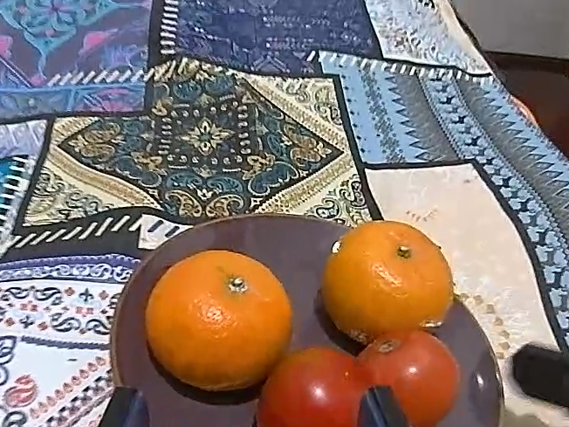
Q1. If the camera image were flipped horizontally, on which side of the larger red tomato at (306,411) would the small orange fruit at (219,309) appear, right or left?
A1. Right

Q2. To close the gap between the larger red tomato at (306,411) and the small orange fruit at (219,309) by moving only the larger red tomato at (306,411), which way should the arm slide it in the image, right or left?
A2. Left

